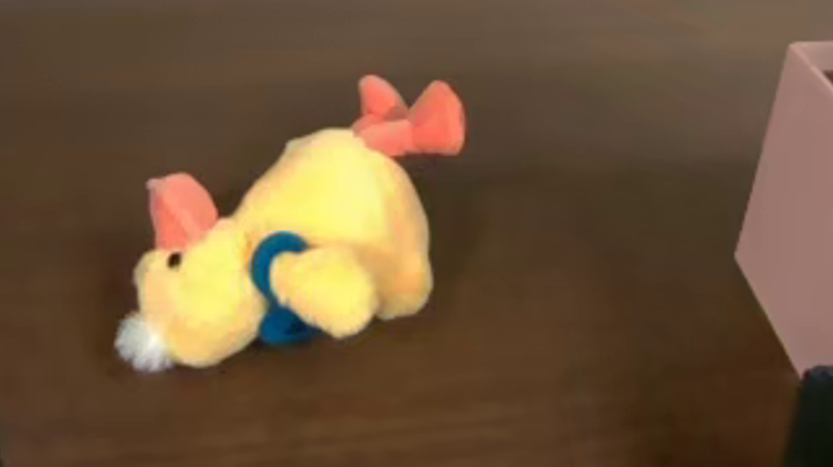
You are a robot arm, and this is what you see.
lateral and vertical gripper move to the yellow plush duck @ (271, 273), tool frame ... 4.5 cm left and 10.8 cm down.
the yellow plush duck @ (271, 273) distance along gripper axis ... 17.3 cm.
